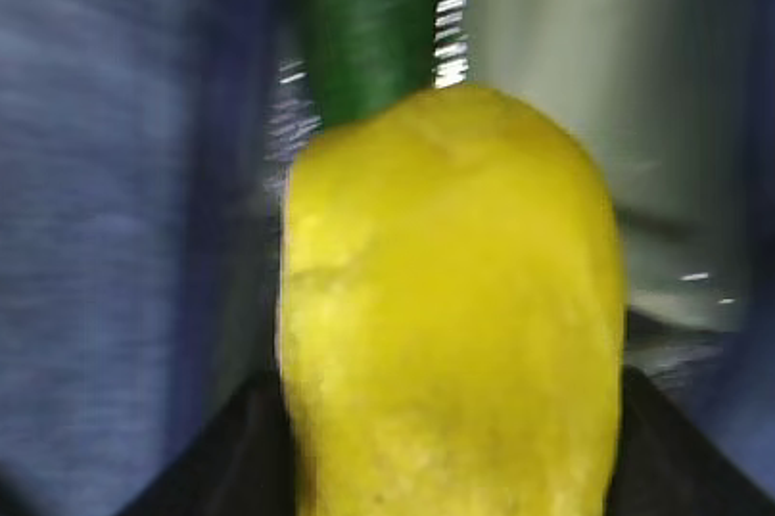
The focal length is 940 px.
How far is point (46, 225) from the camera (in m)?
0.13
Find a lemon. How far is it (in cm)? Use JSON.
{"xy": [451, 357], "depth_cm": 9.5}
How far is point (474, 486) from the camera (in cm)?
9.7
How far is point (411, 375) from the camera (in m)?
0.10
